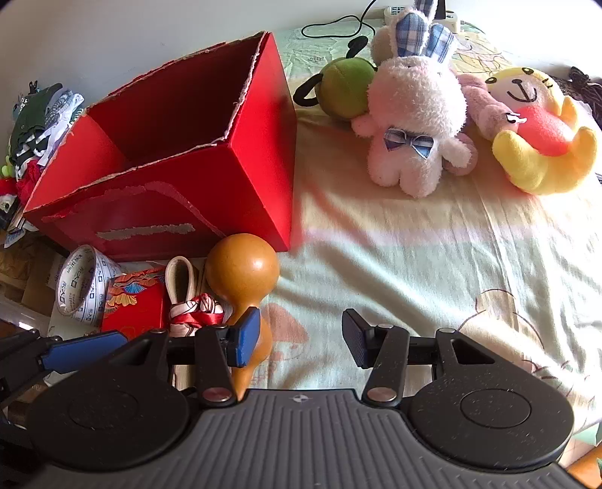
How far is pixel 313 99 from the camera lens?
27.8 centimetres

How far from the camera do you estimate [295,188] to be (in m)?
0.283

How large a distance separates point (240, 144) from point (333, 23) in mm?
590

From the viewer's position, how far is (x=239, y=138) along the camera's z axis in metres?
0.152

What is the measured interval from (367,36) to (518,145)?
1.423ft

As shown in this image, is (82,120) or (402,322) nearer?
(402,322)

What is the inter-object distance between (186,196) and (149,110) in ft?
0.754

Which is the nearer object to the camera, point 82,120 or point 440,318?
point 440,318

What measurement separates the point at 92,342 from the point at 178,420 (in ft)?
0.436

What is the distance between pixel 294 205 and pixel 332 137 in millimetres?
101

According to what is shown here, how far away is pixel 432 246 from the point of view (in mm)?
221

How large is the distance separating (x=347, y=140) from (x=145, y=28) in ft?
2.224

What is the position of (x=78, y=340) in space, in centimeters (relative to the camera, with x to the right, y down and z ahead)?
(-13.4, 5.8, 12.0)

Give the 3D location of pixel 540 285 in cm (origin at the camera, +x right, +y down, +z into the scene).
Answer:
(20.8, 3.7, 17.7)

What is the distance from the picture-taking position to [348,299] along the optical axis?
217mm

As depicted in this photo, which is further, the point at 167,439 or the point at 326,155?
the point at 326,155

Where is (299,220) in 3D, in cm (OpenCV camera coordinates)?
(-0.2, -2.1, 26.2)

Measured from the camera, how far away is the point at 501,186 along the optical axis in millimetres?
231

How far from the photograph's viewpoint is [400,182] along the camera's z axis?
0.246 metres

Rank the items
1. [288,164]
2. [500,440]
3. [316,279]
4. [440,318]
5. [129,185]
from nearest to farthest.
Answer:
[500,440], [129,185], [440,318], [316,279], [288,164]

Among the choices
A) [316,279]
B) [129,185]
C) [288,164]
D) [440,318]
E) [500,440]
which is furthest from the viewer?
[288,164]

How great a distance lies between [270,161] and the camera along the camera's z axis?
0.210m

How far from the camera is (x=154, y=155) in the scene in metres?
0.373
